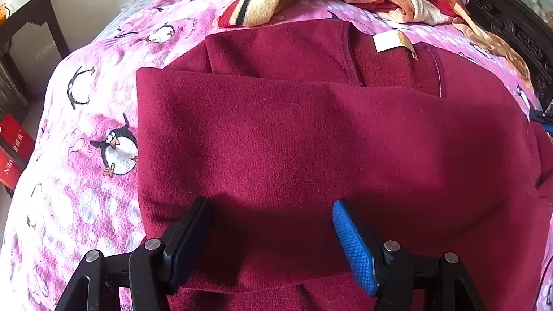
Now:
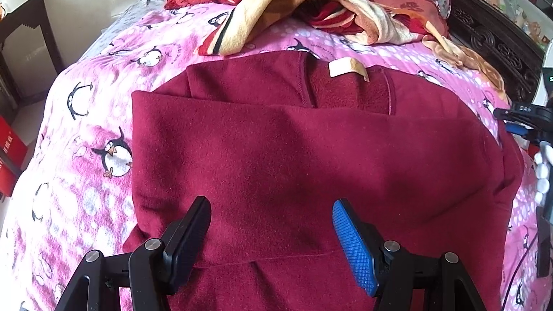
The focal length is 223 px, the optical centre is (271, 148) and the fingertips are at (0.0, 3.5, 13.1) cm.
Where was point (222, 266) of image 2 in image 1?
[260, 291]
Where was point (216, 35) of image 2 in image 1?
[239, 4]
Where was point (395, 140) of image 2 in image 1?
[450, 127]
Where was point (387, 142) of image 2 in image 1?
[443, 130]
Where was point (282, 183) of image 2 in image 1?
[333, 181]
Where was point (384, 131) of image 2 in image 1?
[440, 116]
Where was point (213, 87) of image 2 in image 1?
[239, 61]
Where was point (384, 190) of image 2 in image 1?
[441, 187]
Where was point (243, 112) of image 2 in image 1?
[280, 89]
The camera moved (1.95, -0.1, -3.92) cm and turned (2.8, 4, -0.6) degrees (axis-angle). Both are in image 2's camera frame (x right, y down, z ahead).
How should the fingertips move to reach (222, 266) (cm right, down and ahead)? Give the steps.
In image 1: (260, 291)
Lens distortion: large, but it mostly cancels out here
With the camera's turn undone = (260, 291) rotated by (-2.8, -4, 0.6) degrees = (242, 308)
Shift in y = 308 - 266 = 42 px
Pixels from centre = 308 - 148 = 160 px
Depth = (focal length * move down - pixels from centre * move ahead) / shift = (223 * (-0.1) - 160 * (-3.92)) / 42 = (-22.3 - (-627.2)) / 42 = 604.9 / 42 = 14.4 cm
Right of the camera ~ -3.5 cm
Down from the camera ~ 8.6 cm
From the fingertips = (right, down, depth) - fingertips = (-3.5, 8.6, 14.4) - (0.0, 3.5, 13.1) = (-3.5, 5.1, 1.3) cm
Is that point where the fingertips would close? no
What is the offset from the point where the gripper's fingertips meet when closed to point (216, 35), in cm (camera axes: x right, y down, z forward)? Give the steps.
In image 1: (239, 4)
Lens distortion: too large to triangulate
Estimated depth ~ 21.9 cm
Right of the camera ~ -6.0 cm
Down from the camera ~ -12.6 cm
From the fingertips = (right, down, depth) - fingertips = (-6.0, -12.6, 21.9) - (0.0, 3.5, 13.1) = (-6.0, -16.1, 8.8) cm
Is that point where the fingertips would close? no
